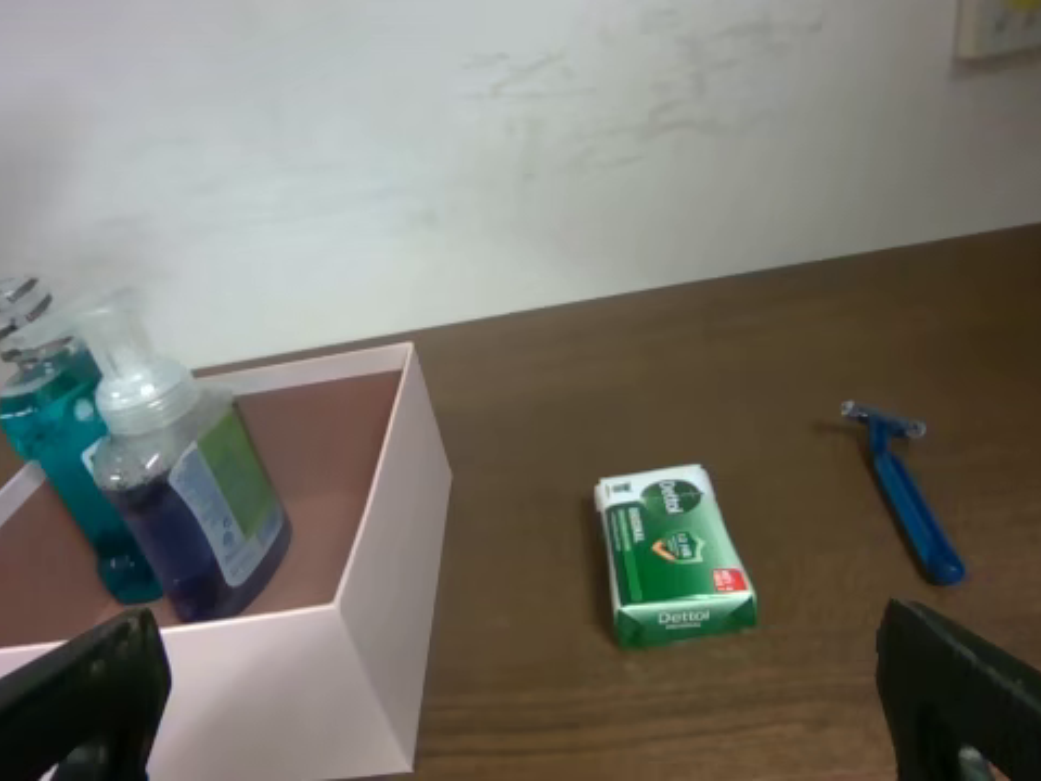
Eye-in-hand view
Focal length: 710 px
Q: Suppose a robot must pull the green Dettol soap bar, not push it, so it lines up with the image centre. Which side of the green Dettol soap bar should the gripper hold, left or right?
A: Left.
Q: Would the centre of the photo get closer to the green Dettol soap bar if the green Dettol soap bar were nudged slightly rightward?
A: No.
